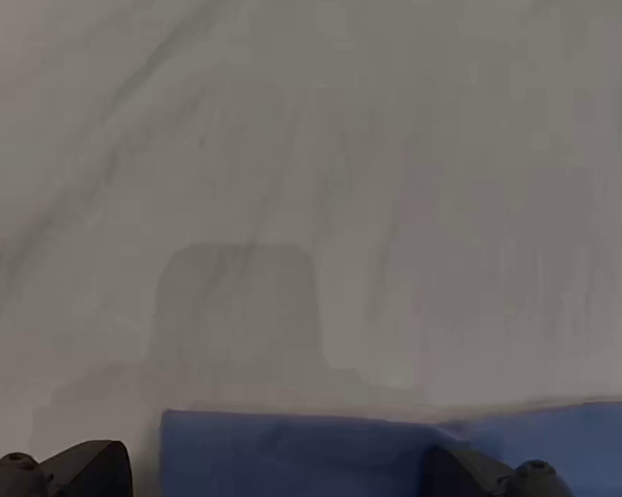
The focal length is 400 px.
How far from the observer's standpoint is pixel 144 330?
0.378 ft

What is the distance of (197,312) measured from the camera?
0.120 meters

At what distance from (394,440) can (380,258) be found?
5.9 centimetres

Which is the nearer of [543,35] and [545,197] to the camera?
[545,197]

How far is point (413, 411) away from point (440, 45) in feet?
0.604

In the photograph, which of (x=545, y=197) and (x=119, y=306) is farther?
(x=545, y=197)

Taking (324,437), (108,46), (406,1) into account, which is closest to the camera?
(324,437)

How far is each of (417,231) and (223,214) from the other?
6.8 cm

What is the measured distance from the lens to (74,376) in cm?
10.6

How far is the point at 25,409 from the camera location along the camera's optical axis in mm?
98

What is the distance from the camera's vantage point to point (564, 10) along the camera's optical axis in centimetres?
25.0

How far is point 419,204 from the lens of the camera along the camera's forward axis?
146mm

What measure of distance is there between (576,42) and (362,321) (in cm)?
26.6

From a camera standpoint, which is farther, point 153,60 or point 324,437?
point 153,60

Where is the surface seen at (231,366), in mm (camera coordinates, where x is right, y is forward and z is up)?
(-23, 113, -35)

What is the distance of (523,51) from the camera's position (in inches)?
8.15

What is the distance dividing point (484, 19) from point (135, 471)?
0.962 ft

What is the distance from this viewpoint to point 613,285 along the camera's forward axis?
0.140m

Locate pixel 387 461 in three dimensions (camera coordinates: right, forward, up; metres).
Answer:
(0.023, 0.106, -0.062)

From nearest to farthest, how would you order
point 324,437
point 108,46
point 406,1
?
point 324,437 → point 108,46 → point 406,1

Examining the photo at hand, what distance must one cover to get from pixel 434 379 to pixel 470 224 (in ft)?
0.198

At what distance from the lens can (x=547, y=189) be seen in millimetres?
158

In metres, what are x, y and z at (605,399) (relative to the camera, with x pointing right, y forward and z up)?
(0.112, 0.119, -0.054)
